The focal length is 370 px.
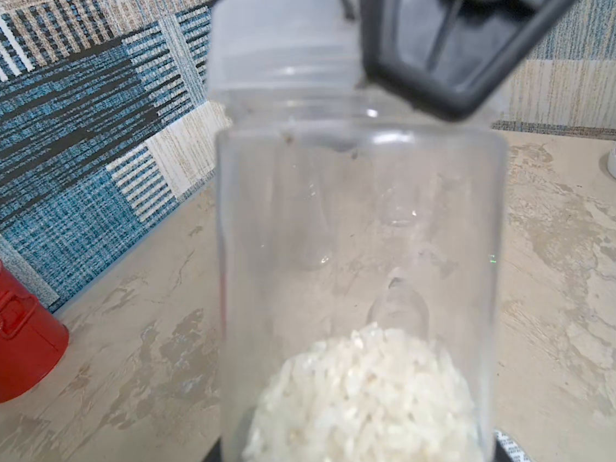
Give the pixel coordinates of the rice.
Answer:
(363,425)

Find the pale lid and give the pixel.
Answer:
(279, 33)

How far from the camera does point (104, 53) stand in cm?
54.6

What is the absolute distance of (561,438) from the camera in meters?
0.275

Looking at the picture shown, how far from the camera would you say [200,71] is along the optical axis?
66.7 cm

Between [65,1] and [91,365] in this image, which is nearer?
[91,365]

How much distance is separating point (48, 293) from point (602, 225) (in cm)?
71.2

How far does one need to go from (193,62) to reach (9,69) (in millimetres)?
255

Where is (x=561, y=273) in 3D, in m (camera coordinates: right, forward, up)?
(0.267, 0.359, -0.042)

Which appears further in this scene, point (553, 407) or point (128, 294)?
point (128, 294)

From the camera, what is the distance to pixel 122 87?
1.888 feet

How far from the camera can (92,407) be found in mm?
416

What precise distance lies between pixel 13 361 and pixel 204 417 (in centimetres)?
22.0

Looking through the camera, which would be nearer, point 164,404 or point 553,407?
point 553,407

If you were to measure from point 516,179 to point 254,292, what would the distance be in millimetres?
491

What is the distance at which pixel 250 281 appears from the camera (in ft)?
0.228

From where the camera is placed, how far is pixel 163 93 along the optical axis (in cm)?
62.5

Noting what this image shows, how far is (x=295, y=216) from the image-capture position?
6.4 centimetres

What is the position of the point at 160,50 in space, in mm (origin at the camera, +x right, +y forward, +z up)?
(-233, 605, 274)
